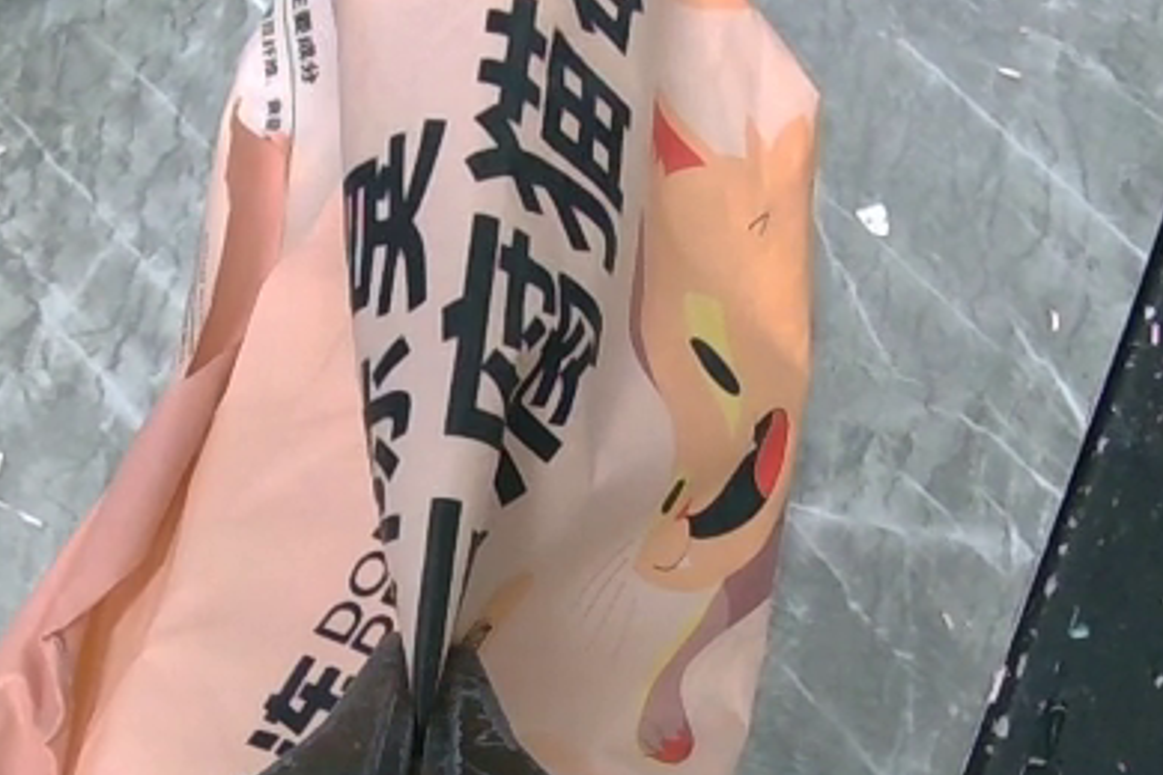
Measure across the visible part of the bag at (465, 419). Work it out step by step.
Physical size ~ 11.2 cm
Edges: (191, 307), (776, 547)
Size in pixels = sqrt((776 - 191)**2 + (547 - 307)**2) = 632 px
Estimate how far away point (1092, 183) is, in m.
0.322
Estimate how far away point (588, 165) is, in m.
0.140
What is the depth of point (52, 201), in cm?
31.8
